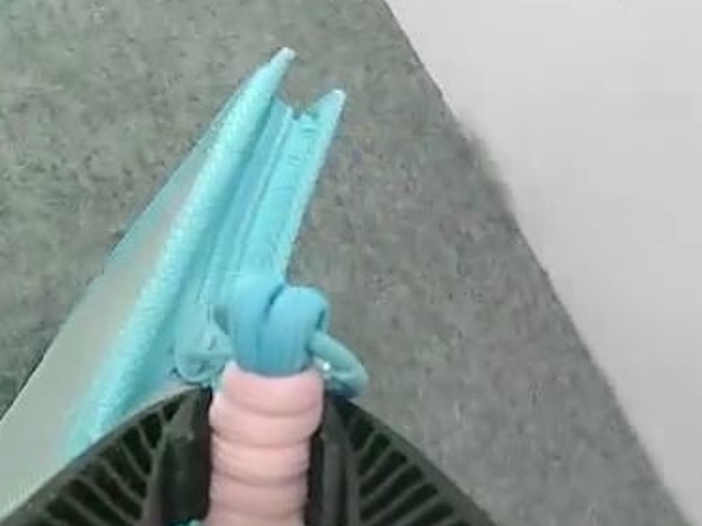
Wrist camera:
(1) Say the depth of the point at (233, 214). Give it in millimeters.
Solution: 180 millimeters, roughly.
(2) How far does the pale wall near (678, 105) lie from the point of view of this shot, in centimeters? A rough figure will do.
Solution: The camera is 45 centimeters from the pale wall near (678, 105).
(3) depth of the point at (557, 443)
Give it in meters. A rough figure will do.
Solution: Roughly 0.47 meters from the viewpoint.
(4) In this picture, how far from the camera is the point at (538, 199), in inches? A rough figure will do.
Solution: Around 20 inches.
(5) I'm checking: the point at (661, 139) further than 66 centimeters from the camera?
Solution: no
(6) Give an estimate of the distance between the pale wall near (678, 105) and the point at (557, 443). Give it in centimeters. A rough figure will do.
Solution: The distance is about 19 centimeters.
